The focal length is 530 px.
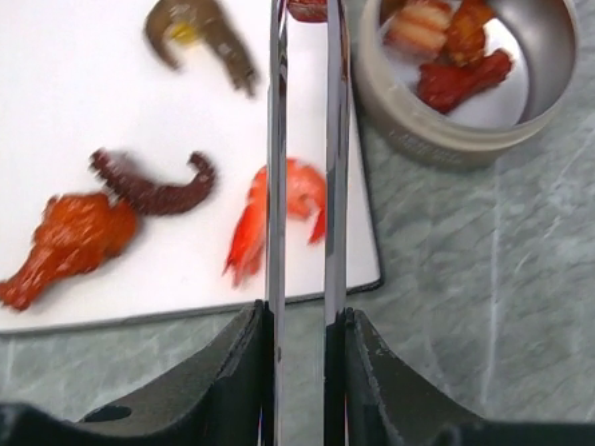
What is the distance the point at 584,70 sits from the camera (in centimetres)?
32.7

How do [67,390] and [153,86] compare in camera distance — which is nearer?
[67,390]

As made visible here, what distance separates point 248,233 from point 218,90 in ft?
0.28

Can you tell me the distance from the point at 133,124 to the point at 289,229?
101 millimetres

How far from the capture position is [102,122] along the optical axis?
0.29 metres

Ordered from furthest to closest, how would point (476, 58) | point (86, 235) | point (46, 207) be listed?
point (476, 58), point (46, 207), point (86, 235)

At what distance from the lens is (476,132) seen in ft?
0.84

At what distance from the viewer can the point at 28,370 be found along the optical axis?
27.1 cm

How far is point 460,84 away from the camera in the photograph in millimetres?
290

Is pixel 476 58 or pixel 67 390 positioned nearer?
pixel 67 390

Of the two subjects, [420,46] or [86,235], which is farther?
[420,46]

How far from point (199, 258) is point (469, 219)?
0.15 m

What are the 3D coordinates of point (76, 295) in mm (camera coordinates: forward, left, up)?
(265, 110, -37)

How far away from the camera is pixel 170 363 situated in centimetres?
27.6

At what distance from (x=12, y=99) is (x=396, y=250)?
22.0 centimetres

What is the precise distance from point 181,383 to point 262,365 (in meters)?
0.04

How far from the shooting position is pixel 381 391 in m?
0.08

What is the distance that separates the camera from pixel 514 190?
307 millimetres

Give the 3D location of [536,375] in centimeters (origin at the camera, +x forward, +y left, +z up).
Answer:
(28.5, -13.7, -8.7)

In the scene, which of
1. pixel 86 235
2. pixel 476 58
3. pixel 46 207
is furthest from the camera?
pixel 476 58

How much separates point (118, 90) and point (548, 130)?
0.25 metres

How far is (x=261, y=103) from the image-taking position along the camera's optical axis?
0.30m

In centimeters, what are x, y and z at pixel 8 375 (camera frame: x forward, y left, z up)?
(27.0, 14.8, -7.9)
